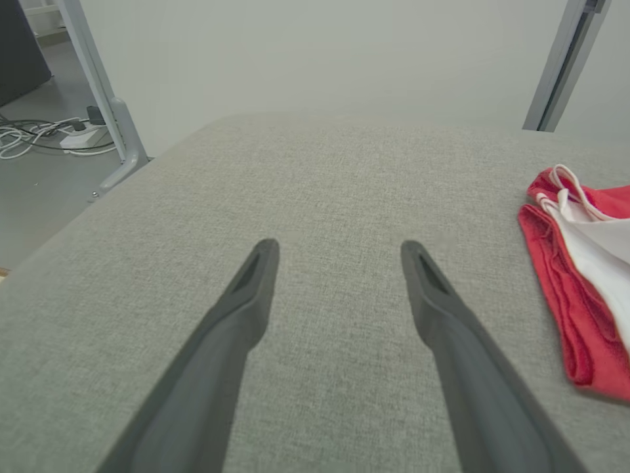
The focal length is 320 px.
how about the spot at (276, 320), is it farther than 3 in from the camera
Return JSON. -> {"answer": true}
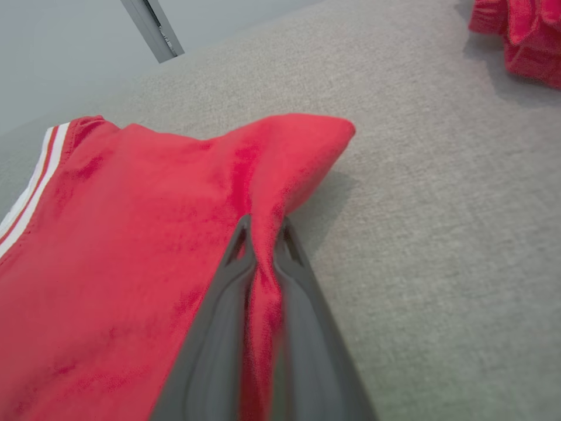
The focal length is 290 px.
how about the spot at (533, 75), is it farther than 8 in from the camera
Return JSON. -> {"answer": false}
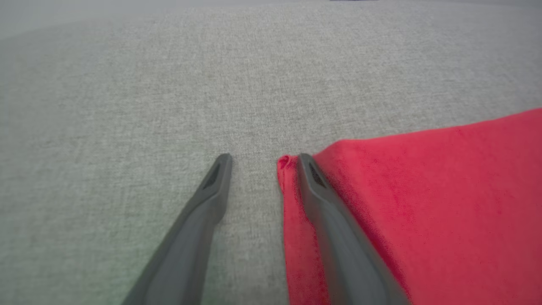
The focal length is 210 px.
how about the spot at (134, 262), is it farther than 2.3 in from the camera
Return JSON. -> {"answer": true}
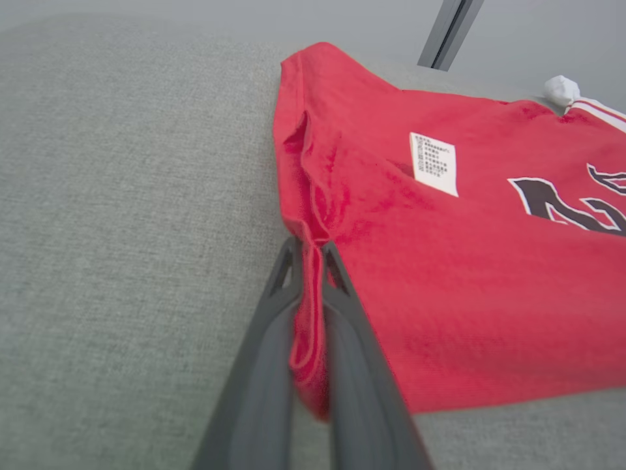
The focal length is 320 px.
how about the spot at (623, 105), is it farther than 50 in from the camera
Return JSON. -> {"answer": false}
